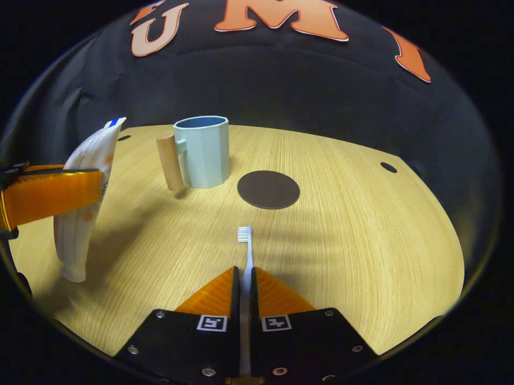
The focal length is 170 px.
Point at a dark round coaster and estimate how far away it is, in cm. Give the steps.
Pixel: (268, 189)
Edge pixels: (237, 189), (299, 189)
Apparent size = 299 - 237 = 62 px
Actual size ~ 8.7 cm
Depth = focal length * actual size / apparent size = 170 * 8.7 / 62 = 23.9 cm
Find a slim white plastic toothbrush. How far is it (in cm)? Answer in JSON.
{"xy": [244, 230], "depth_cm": 17.8}
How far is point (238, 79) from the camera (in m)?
0.35
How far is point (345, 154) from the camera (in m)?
0.34
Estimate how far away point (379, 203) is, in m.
0.21
